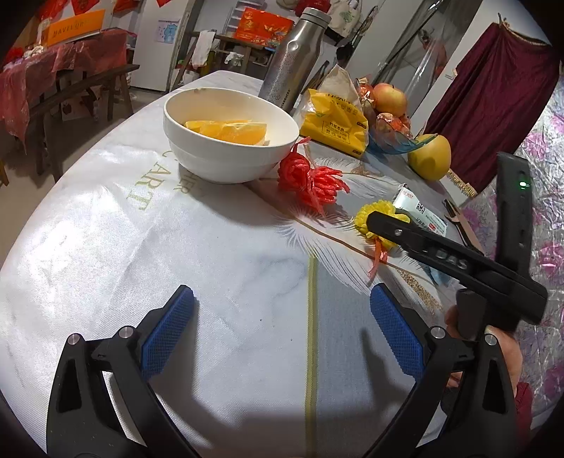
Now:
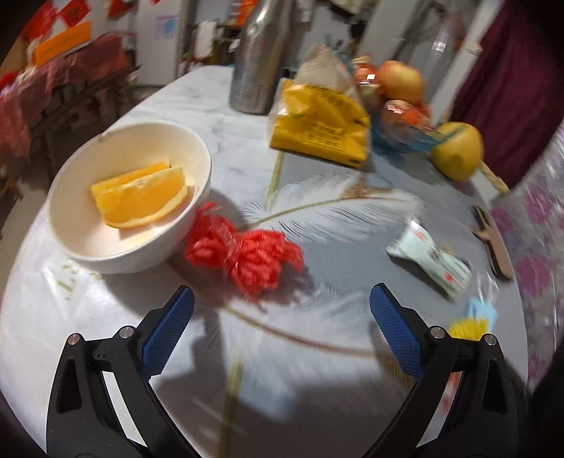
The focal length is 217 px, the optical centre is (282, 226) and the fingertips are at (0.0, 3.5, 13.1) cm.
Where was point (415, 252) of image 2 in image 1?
[407, 206]
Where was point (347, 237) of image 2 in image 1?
[360, 195]
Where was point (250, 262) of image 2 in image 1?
[320, 182]
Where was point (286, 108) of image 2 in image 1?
[313, 108]
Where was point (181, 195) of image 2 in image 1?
[262, 143]
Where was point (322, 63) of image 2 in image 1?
[339, 80]
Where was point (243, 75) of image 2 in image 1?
[276, 80]
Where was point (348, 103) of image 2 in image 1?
[354, 110]
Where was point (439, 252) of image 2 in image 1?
[424, 208]
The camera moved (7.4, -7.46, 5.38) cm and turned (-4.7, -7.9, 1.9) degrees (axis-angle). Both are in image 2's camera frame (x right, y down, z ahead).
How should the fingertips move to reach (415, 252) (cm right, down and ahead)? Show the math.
In image 1: (407, 206)
Lens distortion: too large to triangulate
Estimated depth ≈ 16.6 cm
Right of the camera ≈ 11.7 cm
Down from the camera ≈ 2.3 cm
From the fingertips = (right, down, depth) - fingertips = (11.7, 2.3, 16.6) - (0.0, 3.5, 13.1) = (11.7, -1.2, 3.5) cm
Would the fingertips close on that exact spot? no
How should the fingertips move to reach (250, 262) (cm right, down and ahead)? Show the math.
In image 1: (320, 182)
Lens distortion: small
With the camera's turn undone = (320, 182) rotated by (4.7, 7.9, -1.9) degrees = (351, 159)
Disparity in y = 159 - 262 = -103 px
Pixels from centre = 159 - 226 = -67 px
Depth = (focal length * move down - pixels from centre * move ahead) / disparity = (217 * (-7.46) - (-67) * 5.38) / (-103) = (-1618.82 - (-360.46)) / (-103) = -1258.36 / (-103) = 12.2 cm
Right of the camera = (x - centre x) * depth / focal length = (250 - 282) * 12.2 / 217 = -1.8 cm
Down from the camera = (y - centre y) * depth / focal length = (262 - 226) * 12.2 / 217 = 2.0 cm
From the fingertips = (right, down, depth) - fingertips = (-1.8, 2.0, 12.2) - (0.0, 3.5, 13.1) = (-1.8, -1.5, -0.9) cm
Would the fingertips close on that exact spot? maybe
